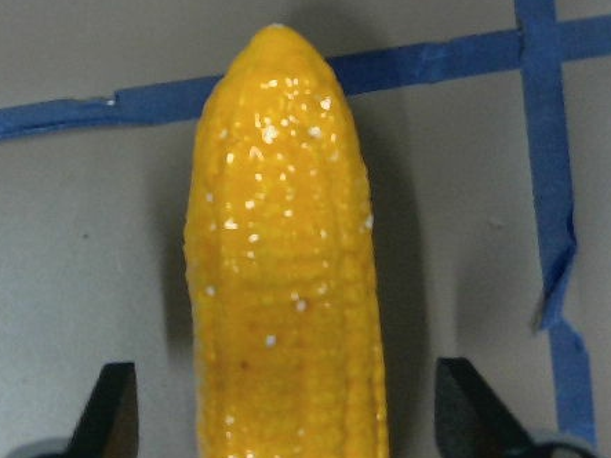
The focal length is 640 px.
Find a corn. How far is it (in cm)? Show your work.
Position in the image: (277, 232)
Opposite edges: (187, 266), (373, 254)
Apparent span = sqrt((373 - 187)^2 + (266 - 254)^2) = 186 px
Real span: about 4.1 cm
Depth = focal length * real span / apparent span = 640 * 4.1 / 186 = 14.1 cm
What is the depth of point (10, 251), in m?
0.162
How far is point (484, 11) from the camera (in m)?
0.158
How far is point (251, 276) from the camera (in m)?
0.135
